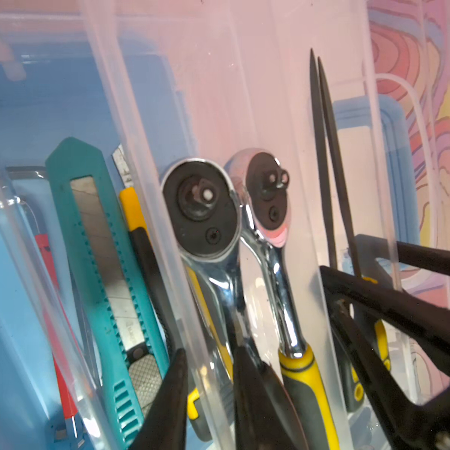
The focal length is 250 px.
Query: Given the gripper's current pointing direction, how far ahead of the fingertips is the teal utility knife seen at (95,249)? Tell me briefly.
Result: 34 millimetres forward.
Query: Lateral shift needed to align the end effector with the teal utility knife seen at (95,249)? Tell me briefly.
Result: I'd say 48 millimetres left.
Query: How much up or down, in gripper terms, separates the jaws' aim from the teal utility knife seen at (95,249)? Tell me briefly.
Result: 27 millimetres up.
